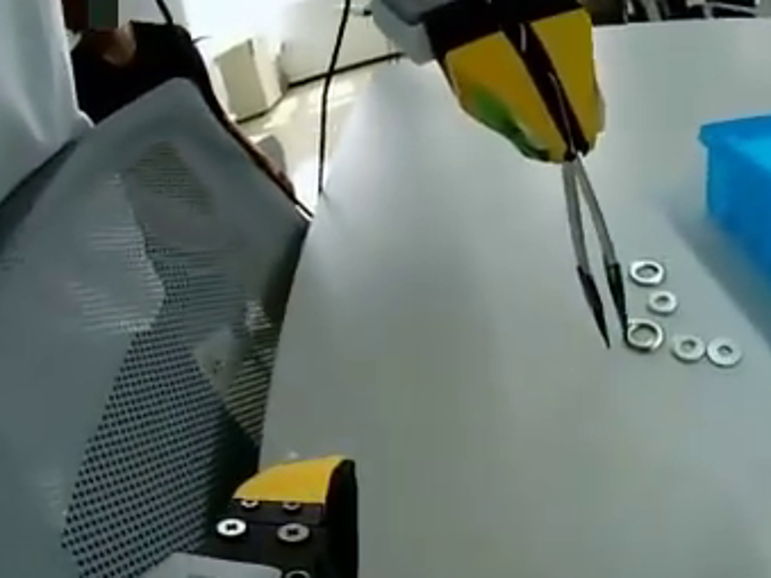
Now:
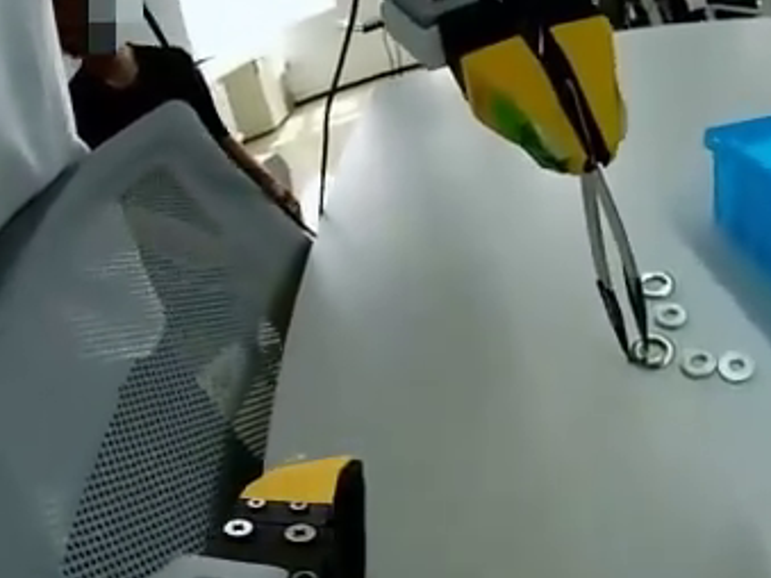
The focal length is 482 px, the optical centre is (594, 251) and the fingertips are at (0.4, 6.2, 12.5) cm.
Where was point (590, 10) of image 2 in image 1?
[571, 4]
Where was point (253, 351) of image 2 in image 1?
[249, 330]
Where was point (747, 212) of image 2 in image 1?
[739, 207]
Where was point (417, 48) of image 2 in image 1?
[405, 43]
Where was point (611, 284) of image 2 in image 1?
[590, 271]
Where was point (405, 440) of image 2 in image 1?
[398, 422]
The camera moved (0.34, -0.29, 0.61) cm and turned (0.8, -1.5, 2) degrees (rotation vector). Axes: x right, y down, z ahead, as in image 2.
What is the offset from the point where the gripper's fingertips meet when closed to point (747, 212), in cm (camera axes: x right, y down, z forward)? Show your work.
In image 1: (739, 207)
Lens distortion: small
Without the rotation = (739, 207) rotated by (-0.8, 1.5, -2) degrees = (751, 208)
Disparity in x = 751 − 747 = 4 px, too small to triangulate
Estimated depth ≈ 24.6 cm
Right of the camera ≈ 8.1 cm
Down from the camera ≈ -2.1 cm
From the fingertips = (right, down, depth) − fingertips = (8.1, -2.1, 24.6) − (0.4, 6.2, 12.5) = (7.7, -8.3, 12.1) cm
Is that point where the fingertips would close? no
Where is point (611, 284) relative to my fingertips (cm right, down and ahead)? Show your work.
In image 1: (590, 271)
Lens distortion: small
Without the rotation = (590, 271) rotated by (-0.8, 1.5, -2) degrees = (603, 278)
Disparity in x = 603 − 611 = -8 px, too small to triangulate
Estimated depth ≈ 17.6 cm
Right of the camera = (x − centre x) × depth / focal length = (611 − 594) × 17.6 / 482 = 0.6 cm
Down from the camera = (y − centre y) × depth / focal length = (284 − 251) × 17.6 / 482 = 1.2 cm
From the fingertips = (right, down, depth) − fingertips = (0.6, 1.2, 17.6) − (0.4, 6.2, 12.5) = (0.2, -5.0, 5.1) cm
Is that point where the fingertips would close? no
